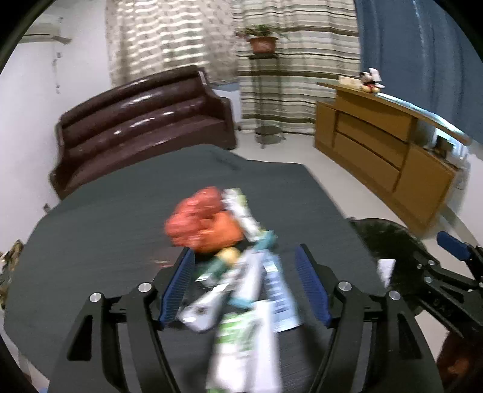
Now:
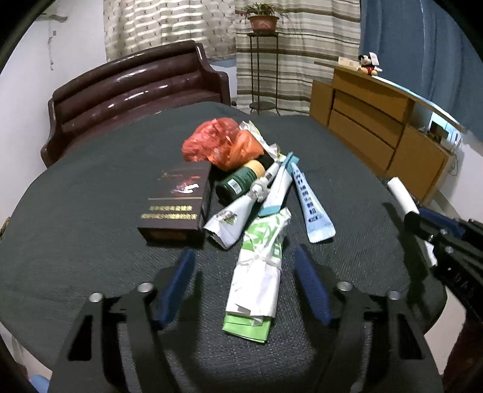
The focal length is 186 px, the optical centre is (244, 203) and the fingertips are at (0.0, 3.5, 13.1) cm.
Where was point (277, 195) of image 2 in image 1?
[248, 287]
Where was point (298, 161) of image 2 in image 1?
[276, 239]
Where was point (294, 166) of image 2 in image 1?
[267, 252]
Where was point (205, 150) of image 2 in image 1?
[186, 234]
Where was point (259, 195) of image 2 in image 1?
[229, 289]
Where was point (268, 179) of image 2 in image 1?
[241, 269]
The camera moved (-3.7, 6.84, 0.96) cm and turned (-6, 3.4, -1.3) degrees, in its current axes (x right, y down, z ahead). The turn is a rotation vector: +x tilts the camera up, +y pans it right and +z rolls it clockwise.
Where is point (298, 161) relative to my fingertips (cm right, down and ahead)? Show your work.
In image 1: (276, 239)
Lens distortion: small
With the camera's turn undone = (276, 239) rotated by (6, -3.4, 1.3) degrees = (264, 219)
Parallax in y = 219 - 161 = 58 px
Pixels from centre = 219 - 203 = 16 px
Depth = (focal length × move down - pixels from centre × move ahead) / parallax = (186 × 6.84 - 16 × 0.96) / 58 = (1272.24 - 15.36) / 58 = 1256.88 / 58 = 21.7 cm
Right of the camera ≈ 6.6 cm
Down from the camera ≈ -5.2 cm
Offset = (right, down, depth) - fingertips = (6.6, -5.2, 21.7) - (0.0, 3.5, 13.1) = (6.6, -8.7, 8.6) cm
Between the fingers? no
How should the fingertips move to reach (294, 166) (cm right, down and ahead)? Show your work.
In image 1: (267, 252)
Lens distortion: small
With the camera's turn undone = (267, 252) rotated by (6, -3.4, 1.3) degrees = (255, 232)
Parallax in y = 232 - 166 = 66 px
Pixels from centre = 232 - 203 = 29 px
Depth = (focal length × move down - pixels from centre × move ahead) / parallax = (186 × 6.84 - 29 × 0.96) / 66 = (1272.24 - 27.84) / 66 = 1244.4 / 66 = 18.9 cm
Right of the camera ≈ 5.2 cm
Down from the camera ≈ -3.9 cm
Offset = (right, down, depth) - fingertips = (5.2, -3.9, 18.9) - (0.0, 3.5, 13.1) = (5.2, -7.4, 5.8) cm
Between the fingers? no
